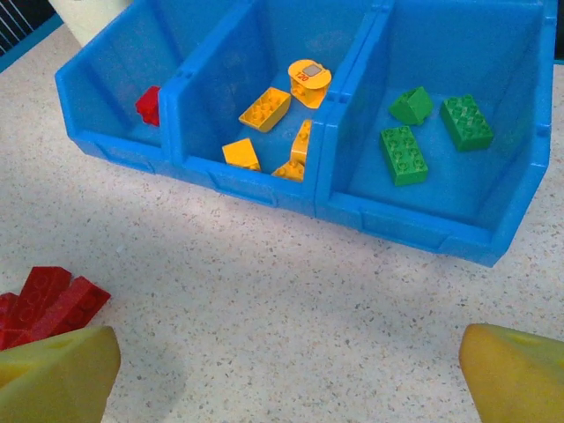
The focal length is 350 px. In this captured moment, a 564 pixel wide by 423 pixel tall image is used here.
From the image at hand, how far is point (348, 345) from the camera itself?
286mm

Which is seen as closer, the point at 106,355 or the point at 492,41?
the point at 106,355

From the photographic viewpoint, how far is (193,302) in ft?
1.070

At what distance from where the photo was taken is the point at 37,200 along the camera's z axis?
0.427 metres

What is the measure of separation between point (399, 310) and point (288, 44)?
342 mm

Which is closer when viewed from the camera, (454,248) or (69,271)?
(454,248)

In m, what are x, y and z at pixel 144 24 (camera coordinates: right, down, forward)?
(-0.178, -0.245, 0.438)

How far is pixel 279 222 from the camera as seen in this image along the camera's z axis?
1.177 feet

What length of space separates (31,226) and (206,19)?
1.100 feet

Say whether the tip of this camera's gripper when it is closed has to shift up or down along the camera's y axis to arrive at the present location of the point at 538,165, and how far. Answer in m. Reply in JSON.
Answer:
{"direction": "up", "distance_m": 0.067}

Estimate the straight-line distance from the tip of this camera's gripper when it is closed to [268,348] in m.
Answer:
0.216

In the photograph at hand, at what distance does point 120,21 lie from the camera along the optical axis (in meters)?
0.409

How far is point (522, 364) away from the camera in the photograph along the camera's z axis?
0.071 meters

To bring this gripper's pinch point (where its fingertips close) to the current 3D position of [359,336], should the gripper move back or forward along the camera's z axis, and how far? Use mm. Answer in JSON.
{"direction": "forward", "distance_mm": 196}

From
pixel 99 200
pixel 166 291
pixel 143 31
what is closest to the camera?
pixel 166 291

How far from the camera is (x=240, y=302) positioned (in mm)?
319

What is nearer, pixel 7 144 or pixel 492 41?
pixel 492 41

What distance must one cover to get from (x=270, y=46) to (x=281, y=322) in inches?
13.27

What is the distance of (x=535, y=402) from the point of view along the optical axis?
6.7 centimetres

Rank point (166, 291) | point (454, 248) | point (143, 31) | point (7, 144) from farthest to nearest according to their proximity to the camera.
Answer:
point (7, 144) > point (143, 31) > point (166, 291) > point (454, 248)

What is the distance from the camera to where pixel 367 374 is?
27.3 cm

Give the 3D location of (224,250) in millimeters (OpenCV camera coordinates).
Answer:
(-60, 36, 351)

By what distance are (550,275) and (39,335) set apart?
1.458 feet

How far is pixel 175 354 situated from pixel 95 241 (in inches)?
6.58

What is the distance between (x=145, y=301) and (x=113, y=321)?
1.36 inches

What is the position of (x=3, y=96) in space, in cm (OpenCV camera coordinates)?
(-46.4, -19.6, 56.5)

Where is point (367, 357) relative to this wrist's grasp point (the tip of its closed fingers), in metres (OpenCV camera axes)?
(0.067, 0.081, 0.186)
